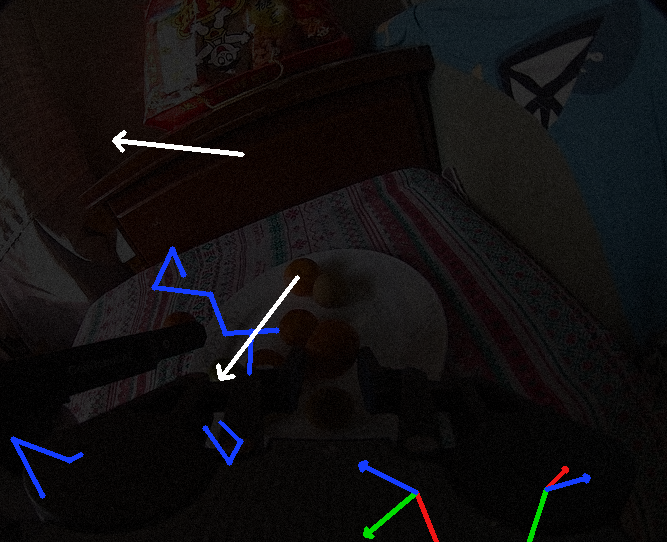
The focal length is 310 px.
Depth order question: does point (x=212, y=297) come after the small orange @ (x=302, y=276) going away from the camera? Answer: yes
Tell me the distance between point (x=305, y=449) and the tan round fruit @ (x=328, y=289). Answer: 18.8 cm
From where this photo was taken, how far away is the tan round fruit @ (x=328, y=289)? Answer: 24.1 cm
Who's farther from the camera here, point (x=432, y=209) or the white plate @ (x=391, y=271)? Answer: point (x=432, y=209)
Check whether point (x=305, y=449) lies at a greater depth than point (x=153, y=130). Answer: no
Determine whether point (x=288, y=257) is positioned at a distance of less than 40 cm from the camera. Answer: yes
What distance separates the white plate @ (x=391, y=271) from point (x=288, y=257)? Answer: 12.8 cm
